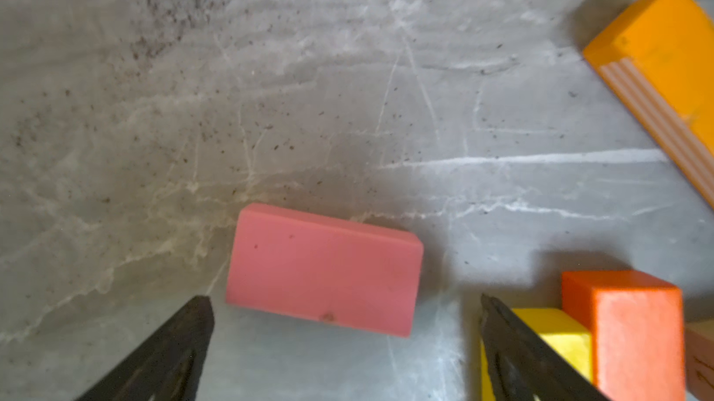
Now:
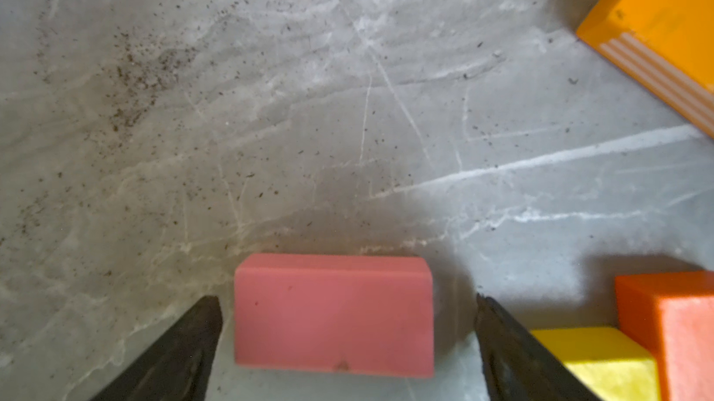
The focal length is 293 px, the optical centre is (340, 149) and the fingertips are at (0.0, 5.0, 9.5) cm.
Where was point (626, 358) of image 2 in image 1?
[568, 333]
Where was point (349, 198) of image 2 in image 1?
[361, 164]
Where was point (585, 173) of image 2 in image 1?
[570, 176]
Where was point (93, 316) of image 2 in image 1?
[83, 241]
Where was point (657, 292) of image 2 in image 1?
[596, 286]
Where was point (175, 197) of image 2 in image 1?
[188, 136]
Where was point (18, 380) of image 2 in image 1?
out of view
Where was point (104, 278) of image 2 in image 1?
[101, 204]
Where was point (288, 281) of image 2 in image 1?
[291, 231]
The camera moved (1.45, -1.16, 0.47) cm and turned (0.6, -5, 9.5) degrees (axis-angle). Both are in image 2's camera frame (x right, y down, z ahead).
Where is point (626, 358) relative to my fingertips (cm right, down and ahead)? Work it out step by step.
Match in image 1: (568, 333)
Lens distortion: small
With the camera's turn undone = (568, 333) rotated by (-0.6, 5, -9.5) degrees = (645, 307)
Parallax in y = 307 - 358 = -51 px
Pixels from centre = 307 - 149 = 158 px
Depth = (focal length * move down - pixels from centre * move ahead) / parallax = (293 * (-1.16) - 158 * 0.47) / (-51) = (-339.88 - 74.26) / (-51) = -414.14 / (-51) = 8.1 cm
Right of the camera ≈ 7.9 cm
Down from the camera ≈ 5.5 cm
Offset = (right, down, depth) - fingertips = (7.9, 5.5, 8.1) - (0.0, 5.0, 9.5) = (7.9, 0.5, -1.4) cm
Is that point where the fingertips would close? no
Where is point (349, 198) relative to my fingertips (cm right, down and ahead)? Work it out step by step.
Match in image 1: (361, 164)
Lens distortion: small
With the camera's turn undone = (361, 164) rotated by (-0.6, 5, -9.5) degrees = (389, 161)
Parallax in x = 389 - 349 = 40 px
Pixels from centre = 389 - 340 = 49 px
Depth = (focal length * move right - pixels from centre * move ahead) / parallax = (293 * 1.45 - 49 * 0.47) / 40 = (424.85 - 23.03) / 40 = 401.82 / 40 = 10.0 cm
Right of the camera = (x - centre x) * depth / focal length = (349 - 340) * 10.0 / 293 = 0.3 cm
Down from the camera = (y - centre y) * depth / focal length = (198 - 149) * 10.0 / 293 = 1.7 cm
Offset = (right, down, depth) - fingertips = (0.3, 1.7, 10.0) - (0.0, 5.0, 9.5) = (0.3, -3.3, 0.5) cm
Is that point where the fingertips would close? no
